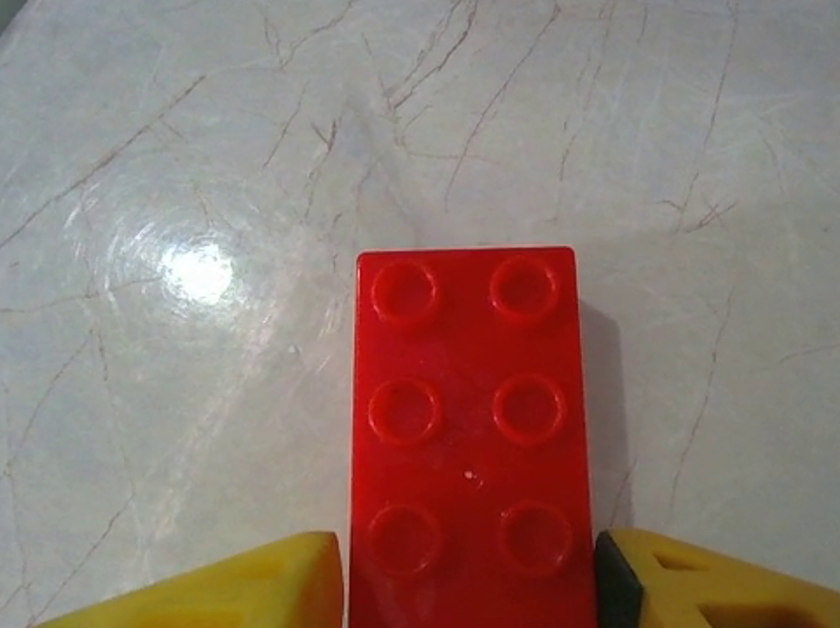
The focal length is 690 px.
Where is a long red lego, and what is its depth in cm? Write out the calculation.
Position in the image: (474, 585)
Edges: (353, 488), (587, 488)
Span in pixels = 587 - 353 = 234 px
True span: about 3.0 cm
Distance from the camera = focal length * true span / span in pixels = 690 * 3.0 / 234 = 8.8 cm
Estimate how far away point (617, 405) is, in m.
0.110
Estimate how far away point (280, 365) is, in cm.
11.4
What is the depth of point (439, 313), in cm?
9.4
